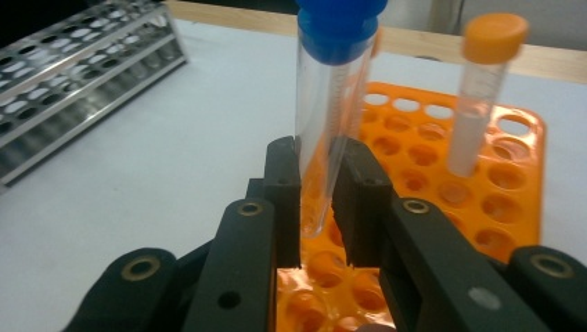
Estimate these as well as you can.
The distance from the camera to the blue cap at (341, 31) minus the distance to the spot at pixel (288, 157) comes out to -4.0 cm.
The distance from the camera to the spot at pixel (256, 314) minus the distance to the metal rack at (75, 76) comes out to -26.0 cm.
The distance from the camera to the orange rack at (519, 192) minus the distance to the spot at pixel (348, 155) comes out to 6.7 cm.
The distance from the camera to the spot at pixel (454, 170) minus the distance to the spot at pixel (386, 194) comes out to 9.2 cm.
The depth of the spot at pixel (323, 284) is 14.1 cm.
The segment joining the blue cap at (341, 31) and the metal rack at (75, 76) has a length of 35.1 cm.
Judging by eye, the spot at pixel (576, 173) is 21.6 cm from the camera.
